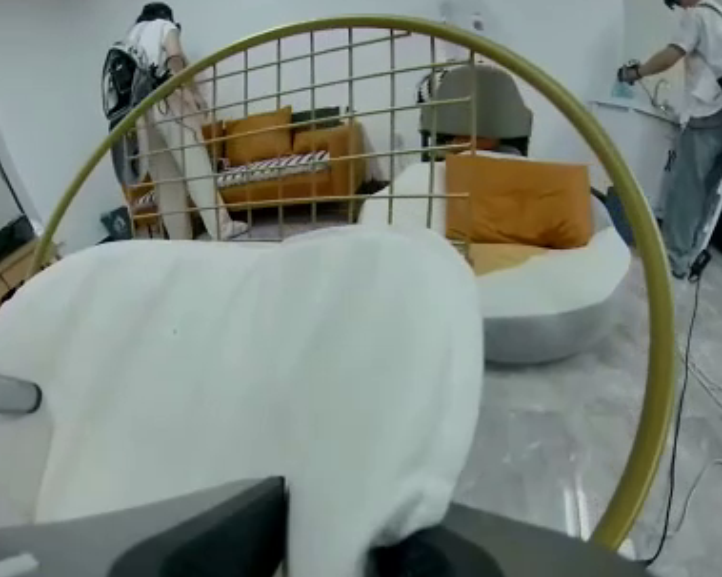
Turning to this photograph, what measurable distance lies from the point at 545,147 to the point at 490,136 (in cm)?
111.6

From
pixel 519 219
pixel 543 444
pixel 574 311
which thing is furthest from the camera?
pixel 519 219

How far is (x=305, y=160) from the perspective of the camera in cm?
162.7

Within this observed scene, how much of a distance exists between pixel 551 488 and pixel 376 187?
77.94 inches

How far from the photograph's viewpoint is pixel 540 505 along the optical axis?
473 mm

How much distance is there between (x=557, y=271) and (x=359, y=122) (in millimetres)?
1692

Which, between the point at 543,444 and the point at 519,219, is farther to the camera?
the point at 519,219

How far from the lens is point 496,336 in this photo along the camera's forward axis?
0.735 metres

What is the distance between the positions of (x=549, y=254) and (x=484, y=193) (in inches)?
12.30

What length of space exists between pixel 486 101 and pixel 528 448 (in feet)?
3.850

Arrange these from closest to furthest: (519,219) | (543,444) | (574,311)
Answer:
(543,444)
(574,311)
(519,219)

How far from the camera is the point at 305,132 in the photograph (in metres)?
1.896

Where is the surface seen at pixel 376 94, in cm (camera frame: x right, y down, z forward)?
(13.5, -131.9, 184.7)

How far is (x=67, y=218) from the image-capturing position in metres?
1.736

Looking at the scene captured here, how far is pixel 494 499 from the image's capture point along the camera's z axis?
496mm

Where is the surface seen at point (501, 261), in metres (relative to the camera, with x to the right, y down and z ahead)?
(0.428, -0.089, 0.865)

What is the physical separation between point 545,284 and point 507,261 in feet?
0.451

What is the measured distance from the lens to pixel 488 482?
0.527 m

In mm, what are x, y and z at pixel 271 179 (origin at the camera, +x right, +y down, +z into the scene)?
(-491, -633, 1581)

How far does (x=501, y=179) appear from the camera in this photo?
1007 mm

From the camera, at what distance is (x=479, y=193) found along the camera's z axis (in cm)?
102.7

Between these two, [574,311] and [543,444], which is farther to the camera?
[574,311]
